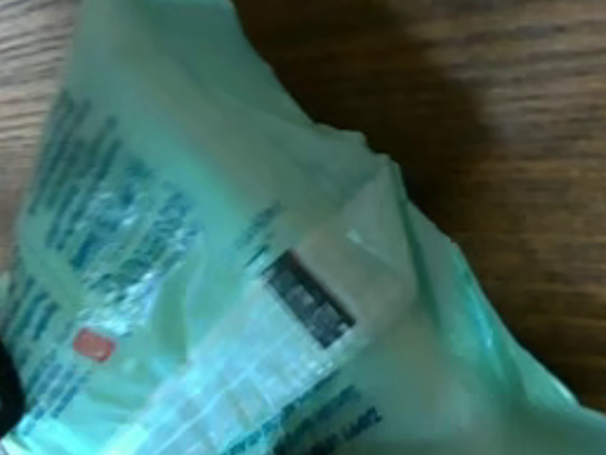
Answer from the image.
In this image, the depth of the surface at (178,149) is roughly 8.4 centimeters.
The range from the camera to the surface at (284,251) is 8.2 centimeters.
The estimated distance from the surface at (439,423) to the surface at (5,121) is 9.8 centimeters.
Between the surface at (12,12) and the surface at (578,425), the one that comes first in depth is the surface at (578,425).
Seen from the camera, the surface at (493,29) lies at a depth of 8.3 centimeters.
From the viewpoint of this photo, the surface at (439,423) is 8.5 centimeters away.
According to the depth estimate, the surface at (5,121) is 14.0 centimeters from the camera.
